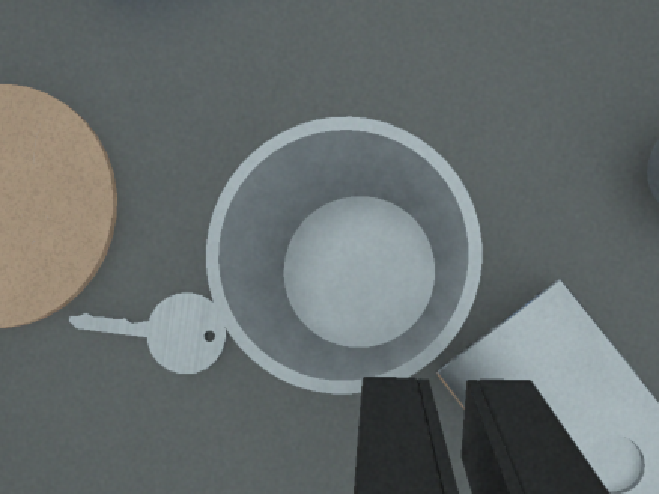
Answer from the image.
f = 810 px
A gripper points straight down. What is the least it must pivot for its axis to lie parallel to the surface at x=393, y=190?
11 deg
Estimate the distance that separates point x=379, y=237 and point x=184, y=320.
7.3 centimetres
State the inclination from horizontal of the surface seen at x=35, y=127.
0 deg
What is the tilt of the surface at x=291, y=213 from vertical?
11 deg
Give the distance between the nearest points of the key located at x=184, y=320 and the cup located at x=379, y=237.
2.0 centimetres
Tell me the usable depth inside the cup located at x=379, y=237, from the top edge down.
5.6 centimetres
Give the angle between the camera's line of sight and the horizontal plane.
80 deg
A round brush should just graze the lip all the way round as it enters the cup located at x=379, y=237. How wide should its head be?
6.8 centimetres
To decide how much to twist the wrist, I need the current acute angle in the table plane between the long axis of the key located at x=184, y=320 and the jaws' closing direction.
12 deg
